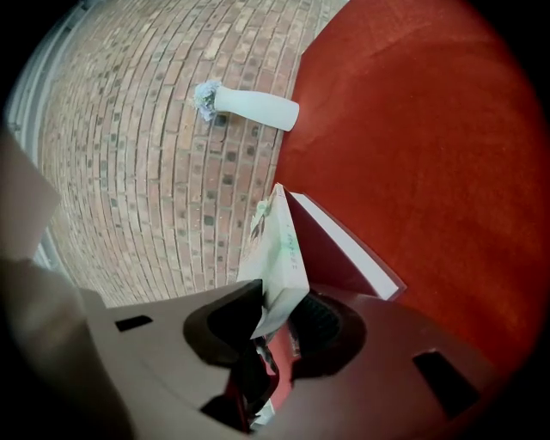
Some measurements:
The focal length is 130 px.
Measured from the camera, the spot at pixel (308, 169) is 9.7 in away.
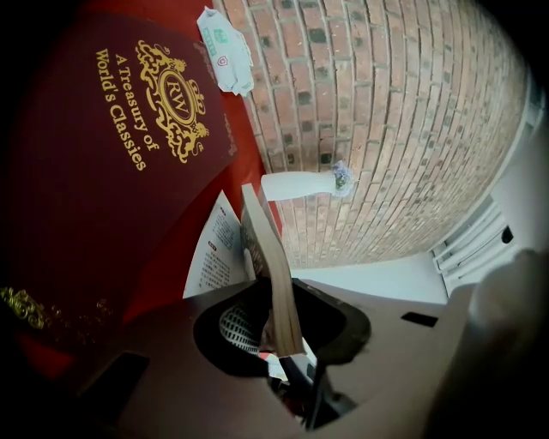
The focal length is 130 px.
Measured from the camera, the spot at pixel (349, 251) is 40.3 in away.
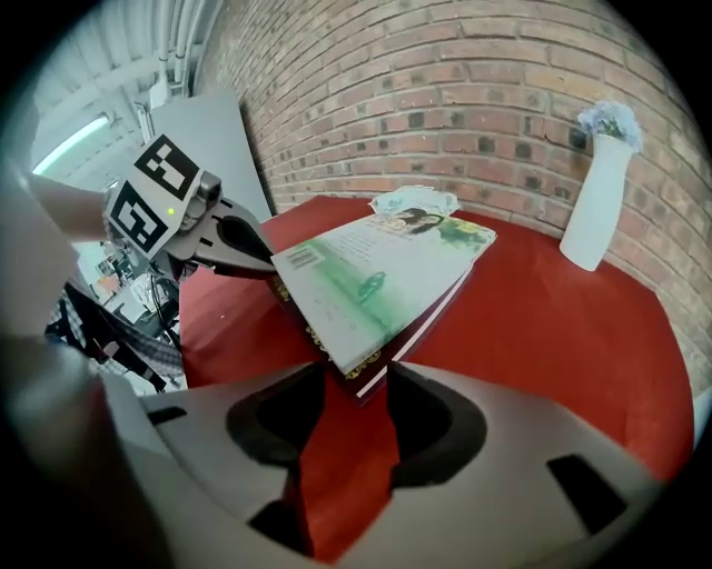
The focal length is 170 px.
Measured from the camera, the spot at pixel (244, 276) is 7.0 in away.
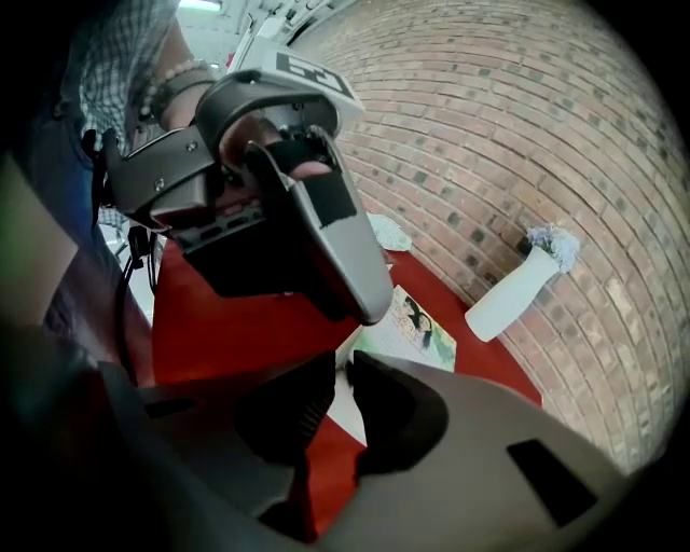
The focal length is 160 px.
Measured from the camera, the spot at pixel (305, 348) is 6.2 in away.
